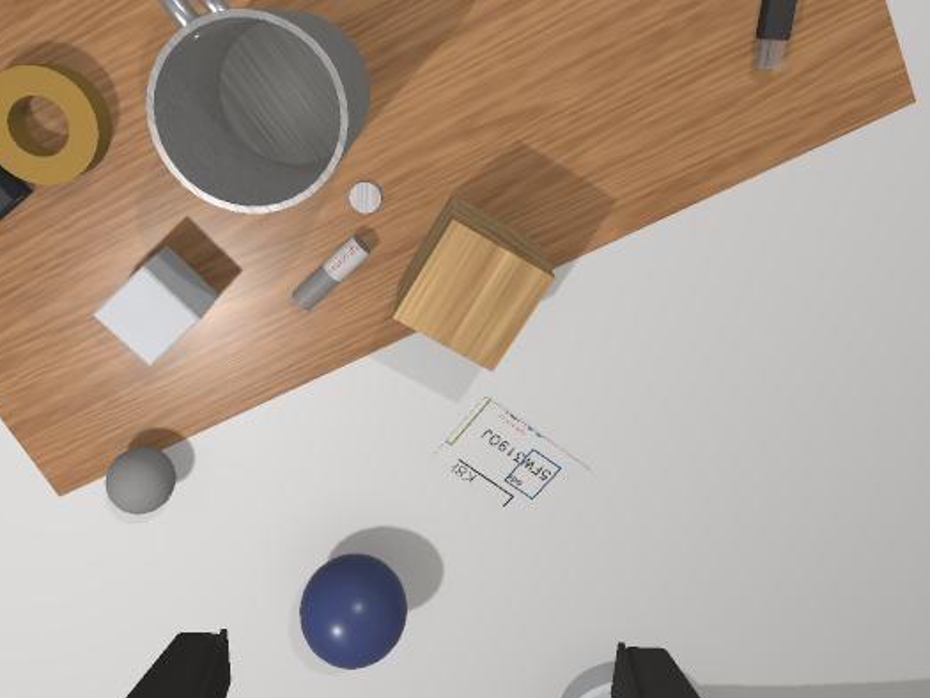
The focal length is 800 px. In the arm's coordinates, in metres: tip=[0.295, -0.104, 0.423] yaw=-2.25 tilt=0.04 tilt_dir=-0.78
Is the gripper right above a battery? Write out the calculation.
Battery: at (332, 273)
Spot straight below the gripper: (436, 197)
Error right in the picture ≈ -0.058 m
Error up in the picture ≈ -0.041 m
Picture right, in the arm's axes = (cos(yaw), sin(yaw)) = (cos(-2.25), sin(-2.25)) = (-0.628, -0.778)
Picture up, in the arm's axes = (-sin(yaw), cos(yaw)) = (0.778, -0.628)
Move = error right × picture right + error up × picture up = -0.058 × (-0.628, -0.778) + (-0.041) × (0.778, -0.628) = (0.005, 0.071) m
Target = tip + move = (0.295, -0.104) + (0.005, 0.071) = (0.300, -0.033) m
Distance to move = √(0.005² + 0.071²) = 0.071 m
Lined up (within 0.02 m)? 0.071 ≥ 0.02, so no
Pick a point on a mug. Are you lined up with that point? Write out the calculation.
Mug: at (250, 96)
Spot straight below the gripper: (436, 197)
Error right in the picture ≈ -0.102 m
Error up in the picture ≈ 0.053 m
Picture right, in the arm's axes = (cos(yaw), sin(yaw)) = (cos(-2.25), sin(-2.25)) = (-0.628, -0.778)
Picture up, in the arm's axes = (-sin(yaw), cos(yaw)) = (0.778, -0.628)
Move = error right × picture right + error up × picture up = -0.102 × (-0.628, -0.778) + 0.053 × (0.778, -0.628) = (0.105, 0.046) m
Target = tip + move = (0.295, -0.104) + (0.105, 0.046) = (0.400, -0.058) m
Distance to move = √(0.105² + 0.046²) = 0.115 m
Lined up (within 0.02 m)? 0.115 ≥ 0.02, so no
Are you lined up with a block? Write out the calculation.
Block: at (472, 284)
Spot straight below the gripper: (436, 197)
Error right in the picture ≈ 0.019 m
Error up in the picture ≈ -0.030 m
Picture right, in the arm's axes = (cos(yaw), sin(yaw)) = (cos(-2.25), sin(-2.25)) = (-0.628, -0.778)
Picture up, in the arm's axes = (-sin(yaw), cos(yaw)) = (0.778, -0.628)
Move = error right × picture right + error up × picture up = 0.019 × (-0.628, -0.778) + (-0.030) × (0.778, -0.628) = (-0.035, 0.004) m
Target = tip + move = (0.295, -0.104) + (-0.035, 0.004) = (0.260, -0.100) m
Distance to move = √((-0.035)² + 0.004²) = 0.035 m
Lined up (within 0.02 m)? 0.035 ≥ 0.02, so no
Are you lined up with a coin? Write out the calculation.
Coin: at (365, 197)
Spot straight below the gripper: (436, 197)
Error right in the picture ≈ -0.040 m
Error up in the picture ≈ 0.000 m
Picture right, in the arm's axes = (cos(yaw), sin(yaw)) = (cos(-2.25), sin(-2.25)) = (-0.628, -0.778)
Picture up, in the arm's axes = (-sin(yaw), cos(yaw)) = (0.778, -0.628)
Move = error right × picture right + error up × picture up = -0.040 × (-0.628, -0.778) + 0.000 × (0.778, -0.628) = (0.025, 0.031) m
Target = tip + move = (0.295, -0.104) + (0.025, 0.031) = (0.320, -0.073) m
Distance to move = √(0.025² + 0.031²) = 0.040 m
Lined up (within 0.02 m)? 0.040 ≥ 0.02, so no
